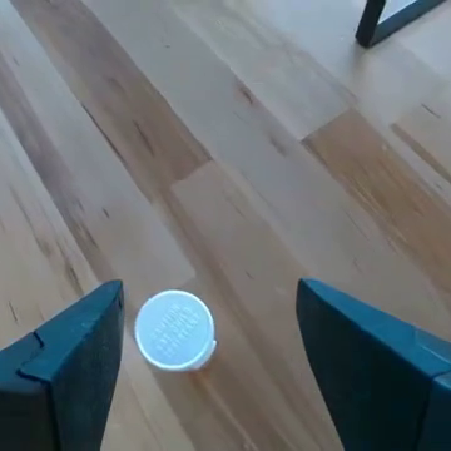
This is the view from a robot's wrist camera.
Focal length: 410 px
Are my finger tips less than 6 cm off from the white-capped upright bottle? True or false?
Answer:
True
